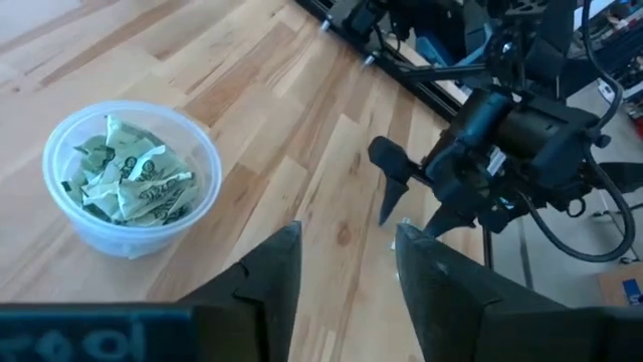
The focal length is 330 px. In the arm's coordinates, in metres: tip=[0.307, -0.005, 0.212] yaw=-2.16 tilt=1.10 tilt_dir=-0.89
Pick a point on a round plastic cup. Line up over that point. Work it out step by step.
Round plastic cup: pixel (126, 241)
Going straight down, the gripper lands at: (197, 355)
Error right in the image ≈ -0.074 m
Error up in the image ≈ 0.050 m
Image right, in the arm's axes = (cos(yaw), sin(yaw)) = (cos(-2.16), sin(-2.16)) = (-0.556, -0.831)
Image up, in the arm's axes = (-sin(yaw), cos(yaw)) = (0.831, -0.556)
Move = error right · image right + error up · image up = -0.074 · (-0.556, -0.831) + 0.050 · (0.831, -0.556) = (0.083, 0.034) m
New position = tip + move = (0.307, -0.005) + (0.083, 0.034) = (0.390, 0.029) m
Distance to move = √(0.083² + 0.034²) = 0.090 m
Lined up before the move (within 0.02 m)? 0.090 ≥ 0.02, so no
